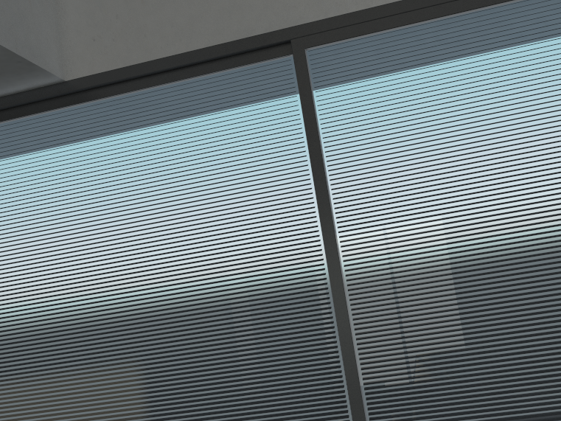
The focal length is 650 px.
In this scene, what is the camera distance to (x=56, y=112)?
111 inches

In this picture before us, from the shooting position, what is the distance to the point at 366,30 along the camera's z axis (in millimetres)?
2535

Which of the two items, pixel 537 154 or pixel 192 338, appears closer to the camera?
pixel 537 154

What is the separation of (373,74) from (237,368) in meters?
1.25

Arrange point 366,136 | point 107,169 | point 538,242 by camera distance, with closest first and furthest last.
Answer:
point 538,242, point 366,136, point 107,169

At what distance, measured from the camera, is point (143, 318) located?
8.66 ft

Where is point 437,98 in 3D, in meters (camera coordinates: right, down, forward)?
(0.59, -0.42, 2.45)

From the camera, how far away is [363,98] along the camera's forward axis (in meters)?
2.51

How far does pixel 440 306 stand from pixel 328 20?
118cm

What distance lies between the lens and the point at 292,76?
2610 millimetres

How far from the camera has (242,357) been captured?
2.53 metres

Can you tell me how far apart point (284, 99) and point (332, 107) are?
19 cm

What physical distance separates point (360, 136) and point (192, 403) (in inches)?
48.5

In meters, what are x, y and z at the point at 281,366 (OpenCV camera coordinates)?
(0.01, 0.60, 2.50)

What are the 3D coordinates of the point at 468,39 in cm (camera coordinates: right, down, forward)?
(70, -64, 245)

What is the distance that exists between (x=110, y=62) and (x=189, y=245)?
0.85 meters

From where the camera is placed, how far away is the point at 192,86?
270 centimetres

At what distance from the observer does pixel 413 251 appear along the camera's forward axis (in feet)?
7.92

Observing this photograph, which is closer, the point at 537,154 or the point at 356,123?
the point at 537,154

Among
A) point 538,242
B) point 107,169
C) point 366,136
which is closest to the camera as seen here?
point 538,242

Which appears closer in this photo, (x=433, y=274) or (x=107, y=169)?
(x=433, y=274)

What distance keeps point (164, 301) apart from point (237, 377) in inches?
16.8

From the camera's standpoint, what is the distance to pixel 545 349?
89.5 inches
